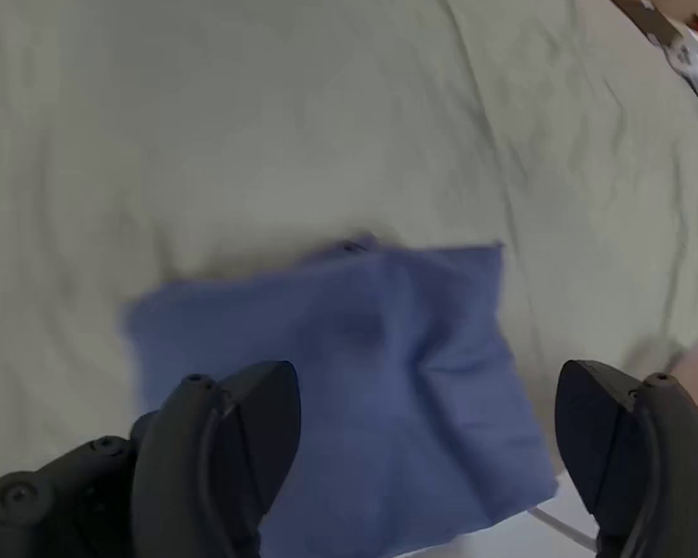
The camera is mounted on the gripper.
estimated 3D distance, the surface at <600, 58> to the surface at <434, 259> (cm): 44.6
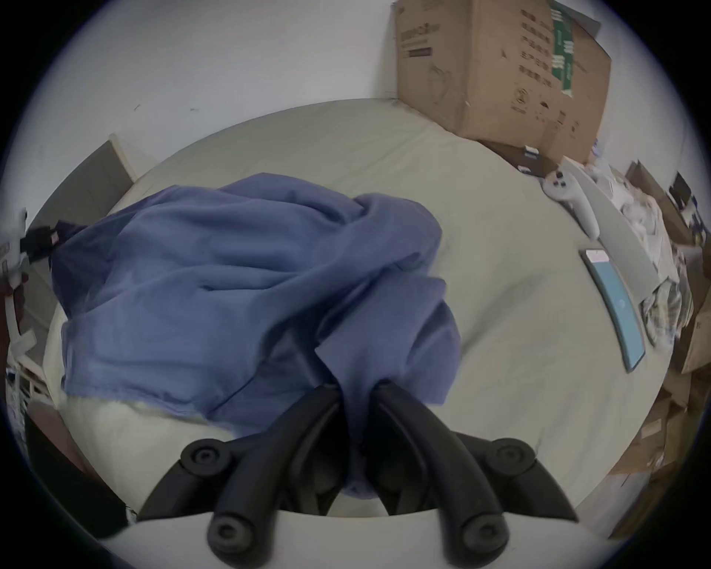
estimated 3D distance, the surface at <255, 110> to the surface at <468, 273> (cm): 106.6
